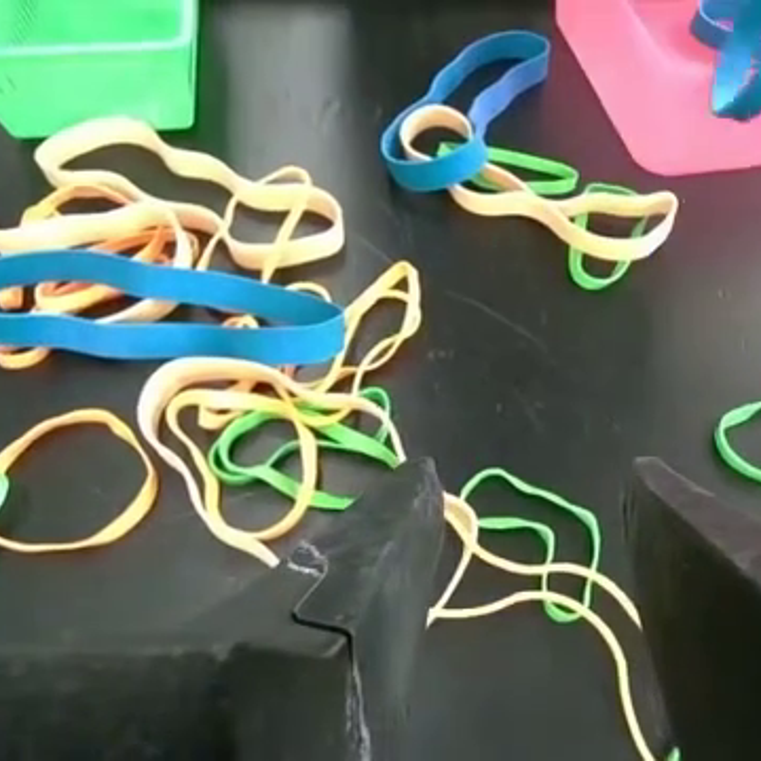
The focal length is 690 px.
Prompt: Which image half, right or left, should the arm drop a lid in so it shares a side with the bright green basket at [64, 62]?
Response: left

Prompt: Scanning sideways across the image, starting from which edge, left or right, would the bright green basket at [64, 62] turn up later?
Response: right

